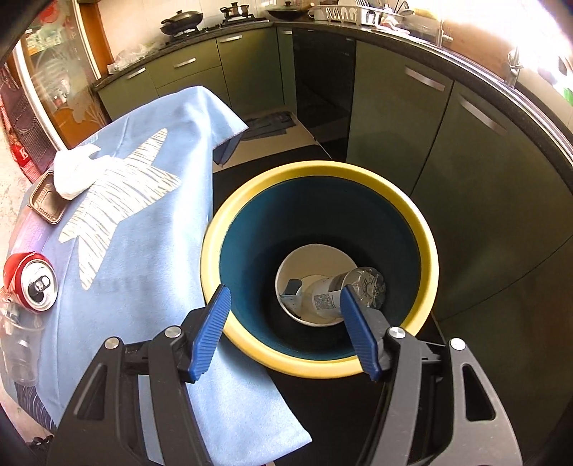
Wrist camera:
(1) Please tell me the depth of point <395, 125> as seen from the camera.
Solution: around 22.0 in
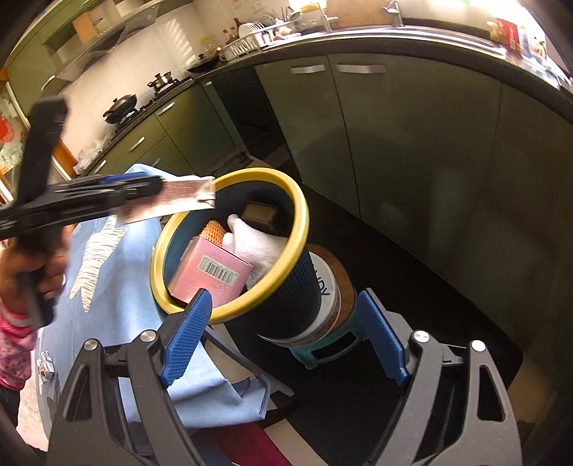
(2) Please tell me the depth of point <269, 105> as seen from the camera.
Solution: around 32.4 in
